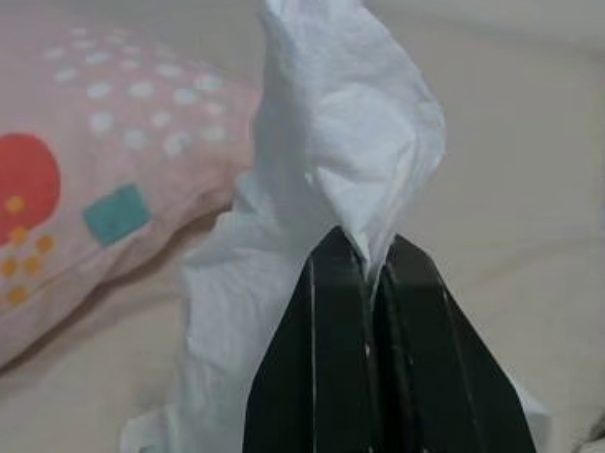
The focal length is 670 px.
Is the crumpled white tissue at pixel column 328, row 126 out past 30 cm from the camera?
no
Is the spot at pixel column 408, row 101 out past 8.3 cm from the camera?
yes
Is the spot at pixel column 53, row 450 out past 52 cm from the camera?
no
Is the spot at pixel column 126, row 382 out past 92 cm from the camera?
no
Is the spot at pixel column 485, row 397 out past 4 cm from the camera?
yes
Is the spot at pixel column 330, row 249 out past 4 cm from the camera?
yes
